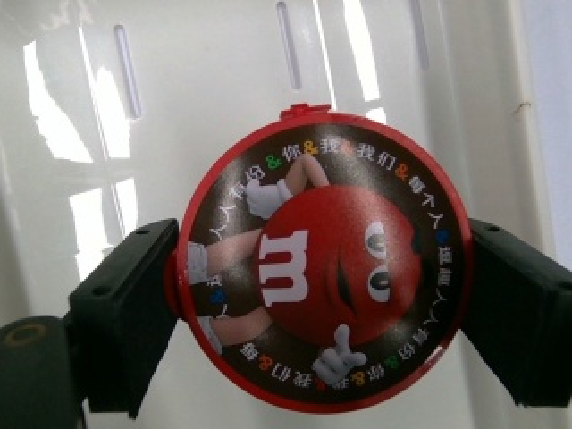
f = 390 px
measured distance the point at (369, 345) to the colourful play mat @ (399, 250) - not found
